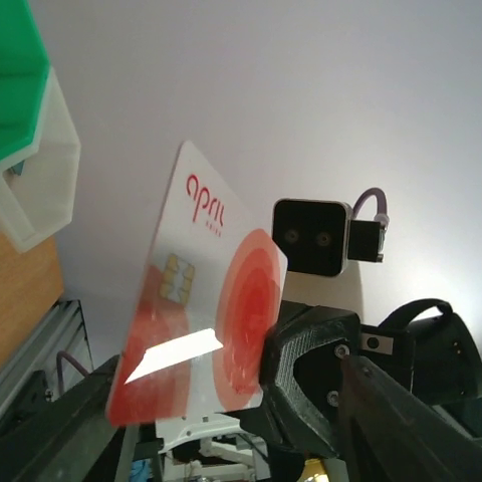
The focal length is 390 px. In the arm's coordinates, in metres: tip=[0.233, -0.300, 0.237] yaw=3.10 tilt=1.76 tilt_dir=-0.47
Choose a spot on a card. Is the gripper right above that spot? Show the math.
Card: pixel (207, 308)
Where the gripper would land: (216, 381)
Error right in the picture ≈ -0.011 m
Error up in the picture ≈ -0.015 m, after correcting for the viewing angle (in raw pixels, the point is above the landing spot)
Picture right, in the arm's axes = (cos(yaw), sin(yaw)) = (cos(3.10), sin(3.10)) = (-0.999, 0.042)
Picture up, in the arm's axes = (-sin(yaw), cos(yaw)) = (-0.042, -0.999)
Move = error right · picture right + error up · picture up = -0.011 · (-0.999, 0.042) + (-0.015) · (-0.042, -0.999) = (0.012, 0.015) m
Goal = tip + move = (0.233, -0.300) + (0.012, 0.015) = (0.245, -0.285) m
Length of the move = √(0.012² + 0.015²) = 0.019 m
Lined up (within 0.02 m)? 0.019 < 0.02, so yes
